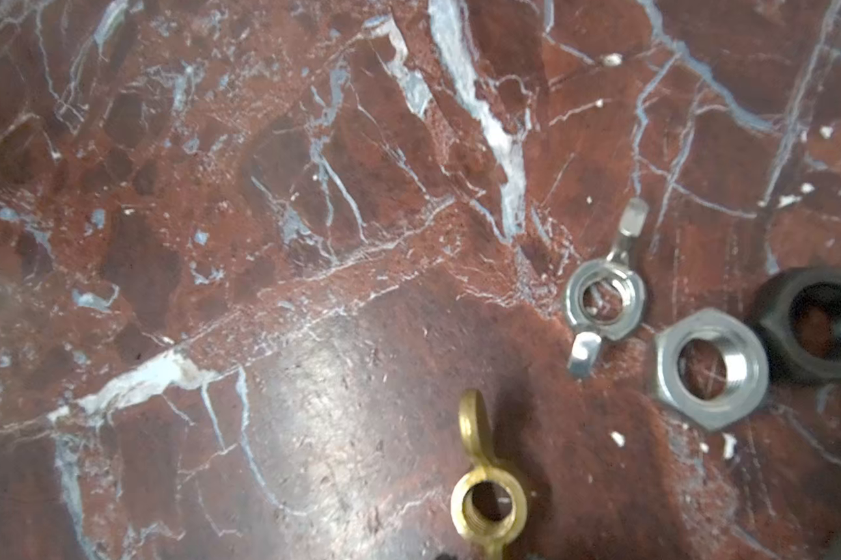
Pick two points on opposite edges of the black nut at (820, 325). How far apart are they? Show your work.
Real size ≈ 2.4 cm
Opposite edges: (816, 266), (825, 383)
Size in pixels = sqrt((825 - 816)^2 + (383 - 266)^2) = 117 px
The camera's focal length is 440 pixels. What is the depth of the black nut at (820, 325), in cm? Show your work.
Distance = focal length * real size / size in pixels = 440 * 2.4 / 117 = 9.0 cm
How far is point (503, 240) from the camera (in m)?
0.122
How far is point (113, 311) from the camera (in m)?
0.135
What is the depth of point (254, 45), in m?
0.143
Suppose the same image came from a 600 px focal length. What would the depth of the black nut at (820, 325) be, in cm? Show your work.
Distance = focal length * real size / size in pixels = 600 * 2.4 / 117 = 12.3 cm
